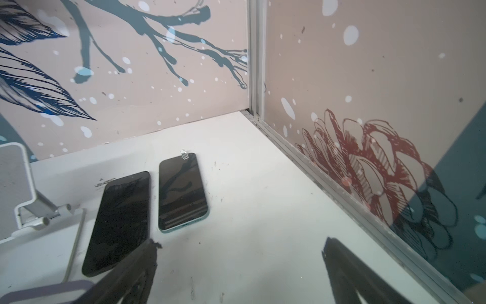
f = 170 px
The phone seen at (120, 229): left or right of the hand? left
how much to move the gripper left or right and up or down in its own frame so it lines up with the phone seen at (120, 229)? 6.5 inches left / 4.3 inches down
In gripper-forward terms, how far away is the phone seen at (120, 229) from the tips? approx. 4.0 inches
